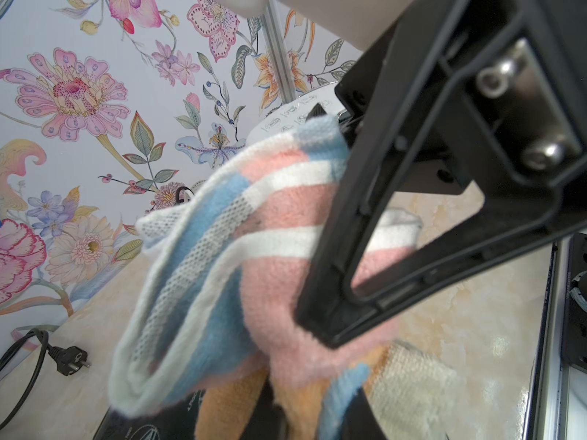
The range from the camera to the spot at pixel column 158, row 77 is 21 inches.
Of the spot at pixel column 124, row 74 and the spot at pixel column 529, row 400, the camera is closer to the spot at pixel column 529, row 400.
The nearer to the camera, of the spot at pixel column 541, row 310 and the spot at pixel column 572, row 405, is the spot at pixel column 572, row 405.
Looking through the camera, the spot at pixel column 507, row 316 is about 13 inches away.
